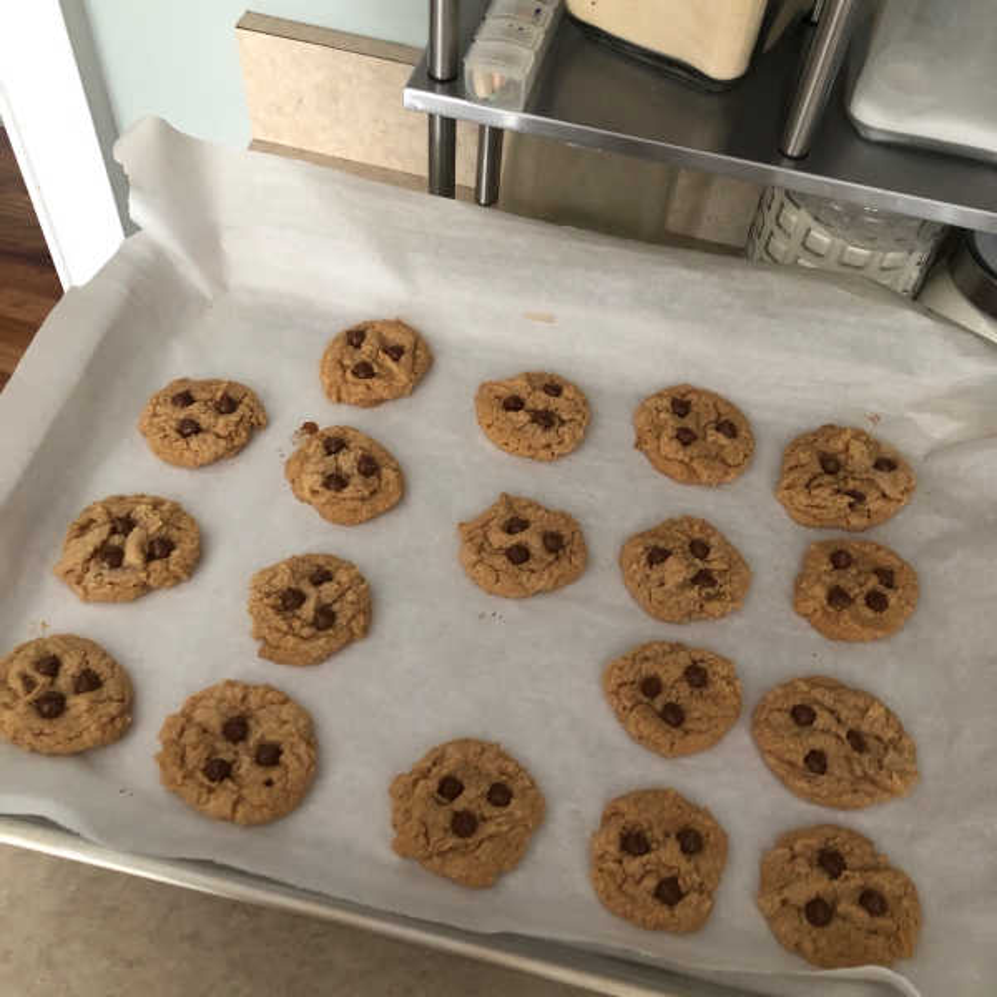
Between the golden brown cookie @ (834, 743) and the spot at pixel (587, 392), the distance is 0.189 m.
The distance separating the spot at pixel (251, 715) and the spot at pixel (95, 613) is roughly 0.078 m.
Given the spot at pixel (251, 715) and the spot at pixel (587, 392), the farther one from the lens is the spot at pixel (587, 392).
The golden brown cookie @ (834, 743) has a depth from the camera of 0.537 m.
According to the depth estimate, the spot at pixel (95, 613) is 0.553 m from the camera.
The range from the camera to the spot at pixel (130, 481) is 0.585 m.
